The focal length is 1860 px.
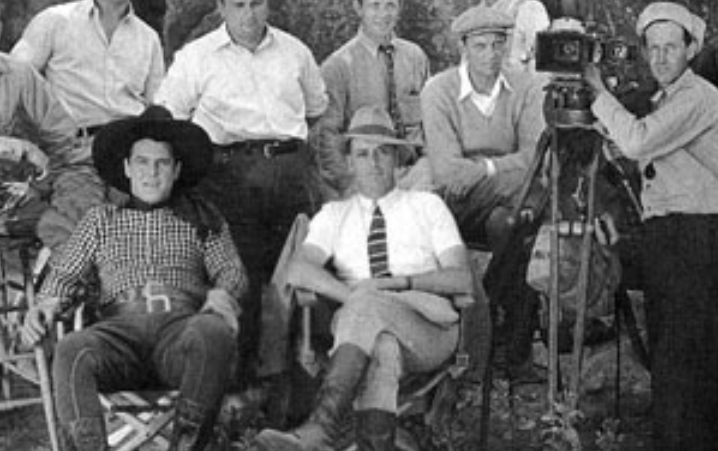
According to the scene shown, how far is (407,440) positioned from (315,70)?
1730 mm

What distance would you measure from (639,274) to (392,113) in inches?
59.0

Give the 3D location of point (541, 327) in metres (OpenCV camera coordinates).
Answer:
(0.72, 0.40, 7.35)

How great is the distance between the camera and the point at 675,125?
6379 mm

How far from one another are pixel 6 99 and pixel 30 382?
122 centimetres

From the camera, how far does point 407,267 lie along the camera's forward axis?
21.9 ft

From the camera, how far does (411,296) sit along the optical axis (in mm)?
6561

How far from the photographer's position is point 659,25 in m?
6.45

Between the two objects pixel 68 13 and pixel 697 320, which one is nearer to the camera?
pixel 697 320

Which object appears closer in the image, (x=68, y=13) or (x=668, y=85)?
(x=668, y=85)

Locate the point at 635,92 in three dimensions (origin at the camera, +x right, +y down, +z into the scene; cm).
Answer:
(106, -51, 708)

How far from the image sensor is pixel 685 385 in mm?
6526

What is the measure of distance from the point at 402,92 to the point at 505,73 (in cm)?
53

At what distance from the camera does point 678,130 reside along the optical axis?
6.40m

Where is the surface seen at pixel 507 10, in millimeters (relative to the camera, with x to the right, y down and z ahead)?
(630, -909, 7839)

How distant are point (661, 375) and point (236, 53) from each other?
7.32 feet

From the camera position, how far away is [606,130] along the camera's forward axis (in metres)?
6.39

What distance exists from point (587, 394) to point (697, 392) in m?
1.19

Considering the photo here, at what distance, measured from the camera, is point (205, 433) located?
21.3ft

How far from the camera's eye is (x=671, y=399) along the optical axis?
6.54 meters
